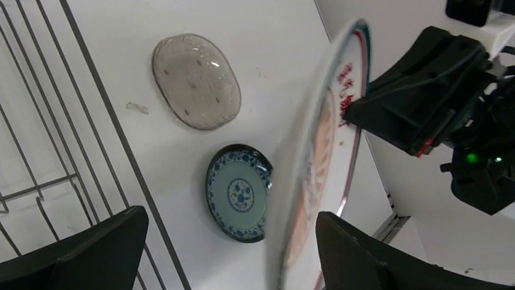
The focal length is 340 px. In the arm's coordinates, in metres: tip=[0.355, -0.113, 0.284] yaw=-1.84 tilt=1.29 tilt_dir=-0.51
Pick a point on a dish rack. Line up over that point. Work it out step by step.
Dish rack: pixel (54, 168)
Going straight down, the gripper lands at: (73, 255)
Error right in the picture ≈ -0.033 m
Error up in the picture ≈ 0.088 m
Picture right, in the arm's axes = (cos(yaw), sin(yaw)) = (cos(-1.84), sin(-1.84)) = (-0.266, -0.964)
Picture up, in the arm's axes = (-sin(yaw), cos(yaw)) = (0.964, -0.266)
Move = error right · picture right + error up · picture up = -0.033 · (-0.266, -0.964) + 0.088 · (0.964, -0.266) = (0.094, 0.008) m
Goal = tip + move = (0.355, -0.113) + (0.094, 0.008) = (0.449, -0.105) m
Length of the move = √(0.094² + 0.008²) = 0.094 m
Already lined up (within 0.02 m)? 0.094 ≥ 0.02, so no
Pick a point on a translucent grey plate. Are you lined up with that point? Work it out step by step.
Translucent grey plate: pixel (195, 77)
Going straight down, the gripper lands at: (73, 255)
Error right in the picture ≈ 0.128 m
Error up in the picture ≈ 0.273 m
Picture right, in the arm's axes = (cos(yaw), sin(yaw)) = (cos(-1.84), sin(-1.84)) = (-0.266, -0.964)
Picture up, in the arm's axes = (-sin(yaw), cos(yaw)) = (0.964, -0.266)
Move = error right · picture right + error up · picture up = 0.128 · (-0.266, -0.964) + 0.273 · (0.964, -0.266) = (0.229, -0.196) m
Goal = tip + move = (0.355, -0.113) + (0.229, -0.196) = (0.584, -0.309) m
Length of the move = √(0.229² + (-0.196)²) = 0.301 m
Lined up (within 0.02 m)? 0.301 ≥ 0.02, so no
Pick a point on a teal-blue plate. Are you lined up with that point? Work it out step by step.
Teal-blue plate: pixel (238, 177)
Going straight down, the gripper lands at: (73, 255)
Error right in the picture ≈ 0.216 m
Error up in the picture ≈ 0.133 m
Picture right, in the arm's axes = (cos(yaw), sin(yaw)) = (cos(-1.84), sin(-1.84)) = (-0.266, -0.964)
Picture up, in the arm's axes = (-sin(yaw), cos(yaw)) = (0.964, -0.266)
Move = error right · picture right + error up · picture up = 0.216 · (-0.266, -0.964) + 0.133 · (0.964, -0.266) = (0.071, -0.244) m
Goal = tip + move = (0.355, -0.113) + (0.071, -0.244) = (0.426, -0.357) m
Length of the move = √(0.071² + (-0.244)²) = 0.254 m
Lined up (within 0.02 m)? 0.254 ≥ 0.02, so no
